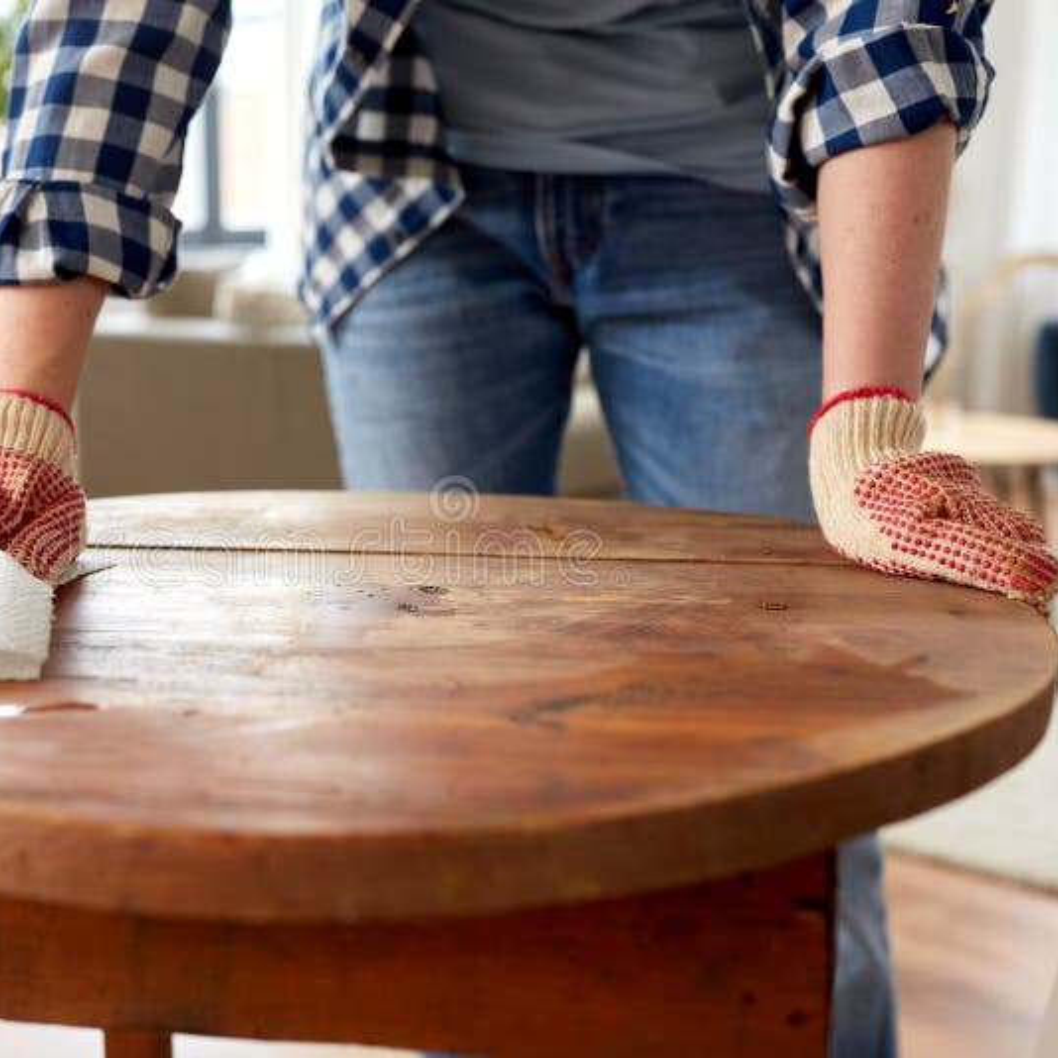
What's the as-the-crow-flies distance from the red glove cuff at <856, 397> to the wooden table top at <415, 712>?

0.47 meters

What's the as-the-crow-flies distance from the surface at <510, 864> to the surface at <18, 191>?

0.74 meters

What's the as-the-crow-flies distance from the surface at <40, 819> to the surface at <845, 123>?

0.82 meters

